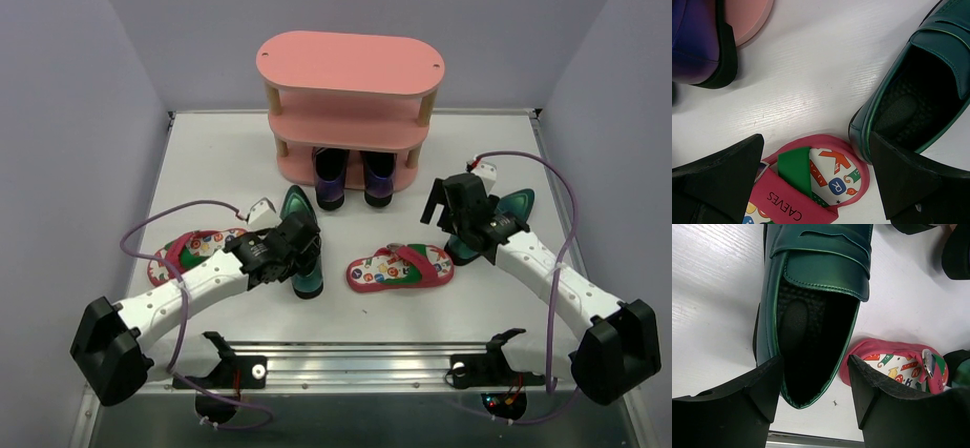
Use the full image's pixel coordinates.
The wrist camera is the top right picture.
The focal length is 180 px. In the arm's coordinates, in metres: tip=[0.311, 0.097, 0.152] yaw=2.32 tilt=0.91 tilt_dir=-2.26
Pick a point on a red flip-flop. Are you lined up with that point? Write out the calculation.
Red flip-flop: at (830, 182)
Where the gripper would land if it went straight down: (833, 128)
Offset right in the image ≈ -0.002 m
Offset up in the image ≈ -0.069 m
Image right, in the arm's axes = (cos(yaw), sin(yaw)) = (cos(2.32), sin(2.32)) = (-0.681, 0.732)
Image up, in the arm's axes = (-sin(yaw), cos(yaw)) = (-0.732, -0.681)
Move = offset right × image right + offset up × image up = -0.002 × (-0.681, 0.732) + (-0.069) × (-0.732, -0.681) = (0.052, 0.046) m
Target = tip + move = (0.311, 0.097) + (0.052, 0.046) = (0.363, 0.143) m
Length of the move = √(0.052² + 0.046²) = 0.069 m
Lined up (within 0.02 m)? 0.069 ≥ 0.02, so no
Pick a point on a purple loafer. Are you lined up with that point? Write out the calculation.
Purple loafer: at (695, 41)
Where the gripper would land if it went straight down: (833, 128)
Offset right in the image ≈ -0.140 m
Offset up in the image ≈ 0.102 m
Image right, in the arm's axes = (cos(yaw), sin(yaw)) = (cos(2.32), sin(2.32)) = (-0.681, 0.732)
Image up, in the arm's axes = (-sin(yaw), cos(yaw)) = (-0.732, -0.681)
Move = offset right × image right + offset up × image up = -0.140 × (-0.681, 0.732) + 0.102 × (-0.732, -0.681) = (0.021, -0.172) m
Target = tip + move = (0.311, 0.097) + (0.021, -0.172) = (0.332, -0.075) m
Length of the move = √(0.021² + (-0.172)²) = 0.173 m
Lined up (within 0.02 m)? 0.173 ≥ 0.02, so no
